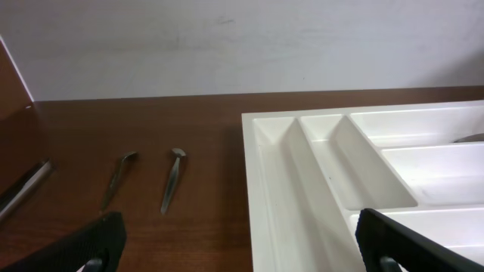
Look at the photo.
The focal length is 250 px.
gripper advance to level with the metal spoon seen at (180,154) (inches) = 11.2
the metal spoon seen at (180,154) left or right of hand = left
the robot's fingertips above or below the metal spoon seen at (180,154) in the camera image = below
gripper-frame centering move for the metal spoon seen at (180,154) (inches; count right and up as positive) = [-4.1, -5.3]
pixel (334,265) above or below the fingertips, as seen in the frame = below
